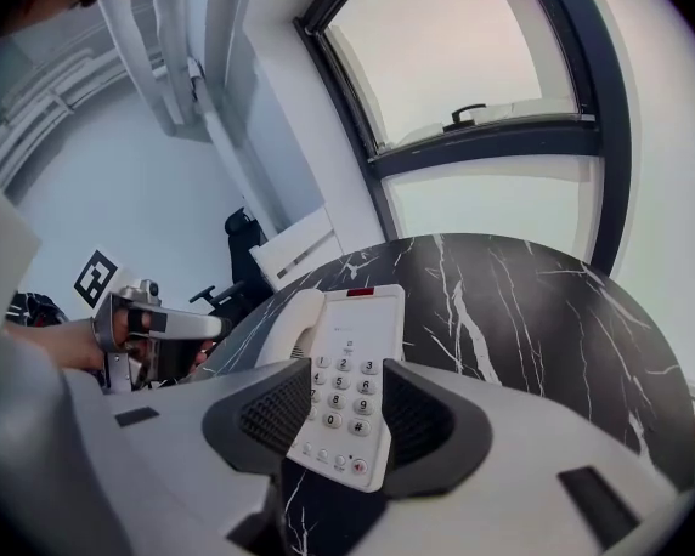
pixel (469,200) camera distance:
24 inches.
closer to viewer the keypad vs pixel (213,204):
The keypad.
